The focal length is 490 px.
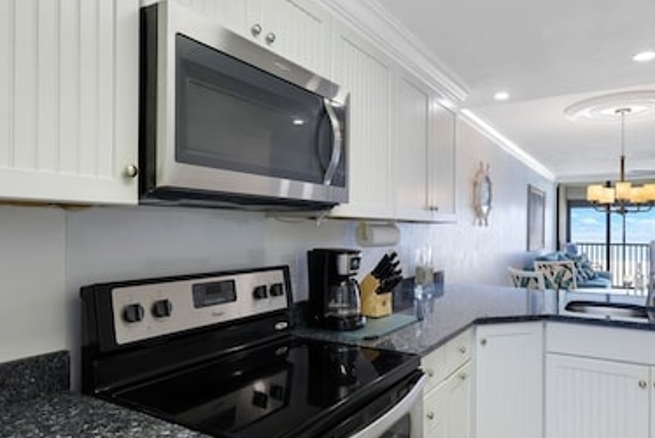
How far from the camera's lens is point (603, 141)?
5.48 m

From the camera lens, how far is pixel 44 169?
1.01 meters

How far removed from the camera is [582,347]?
2.19 metres

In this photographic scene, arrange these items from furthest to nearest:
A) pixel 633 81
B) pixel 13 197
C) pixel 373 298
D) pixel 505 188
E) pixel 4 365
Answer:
1. pixel 505 188
2. pixel 633 81
3. pixel 373 298
4. pixel 4 365
5. pixel 13 197

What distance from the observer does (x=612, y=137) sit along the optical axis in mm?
5255

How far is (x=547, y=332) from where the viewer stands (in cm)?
229

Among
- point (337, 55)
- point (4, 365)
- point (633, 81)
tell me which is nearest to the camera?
point (4, 365)

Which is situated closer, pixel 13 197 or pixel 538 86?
pixel 13 197

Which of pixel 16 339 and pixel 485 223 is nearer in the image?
pixel 16 339

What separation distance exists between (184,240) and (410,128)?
1281 millimetres

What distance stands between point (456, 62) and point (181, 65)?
1853 millimetres

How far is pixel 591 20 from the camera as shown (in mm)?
2073

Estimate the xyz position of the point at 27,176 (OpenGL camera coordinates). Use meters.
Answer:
(-0.56, 0.08, -0.98)

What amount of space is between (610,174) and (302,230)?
26.9 feet

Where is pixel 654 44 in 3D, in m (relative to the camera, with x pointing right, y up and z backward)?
(1.61, 0.85, -2.28)

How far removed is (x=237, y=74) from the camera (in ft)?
4.31

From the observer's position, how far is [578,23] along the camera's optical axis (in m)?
2.11

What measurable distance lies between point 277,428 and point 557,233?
9788 mm

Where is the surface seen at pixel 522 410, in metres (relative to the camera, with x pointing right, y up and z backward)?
(0.96, -0.94, -2.27)

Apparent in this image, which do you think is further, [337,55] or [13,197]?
[337,55]

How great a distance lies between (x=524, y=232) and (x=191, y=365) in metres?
6.07

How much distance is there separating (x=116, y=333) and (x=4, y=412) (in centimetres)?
28

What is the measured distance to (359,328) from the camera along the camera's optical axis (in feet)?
6.43
